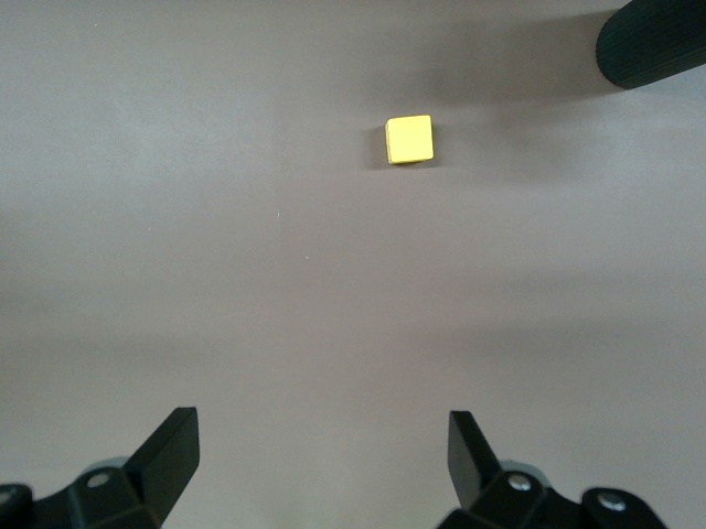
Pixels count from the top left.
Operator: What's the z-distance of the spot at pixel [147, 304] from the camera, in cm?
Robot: 58.7 centimetres
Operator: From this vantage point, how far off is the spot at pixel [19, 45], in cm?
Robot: 53.1 centimetres
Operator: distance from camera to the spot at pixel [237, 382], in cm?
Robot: 60.6 centimetres
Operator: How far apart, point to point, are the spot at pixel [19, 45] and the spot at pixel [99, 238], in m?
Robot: 0.254 metres
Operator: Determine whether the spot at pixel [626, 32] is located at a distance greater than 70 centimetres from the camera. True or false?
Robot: false
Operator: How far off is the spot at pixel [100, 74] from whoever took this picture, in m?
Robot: 0.535 metres
